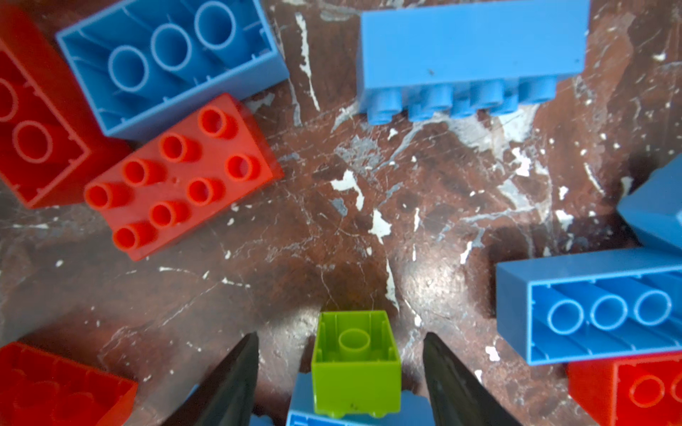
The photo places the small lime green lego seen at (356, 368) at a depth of 8 centimetres.
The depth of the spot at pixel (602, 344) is 9 centimetres.
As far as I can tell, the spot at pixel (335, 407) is 9 centimetres from the camera.
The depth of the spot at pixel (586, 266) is 9 centimetres.
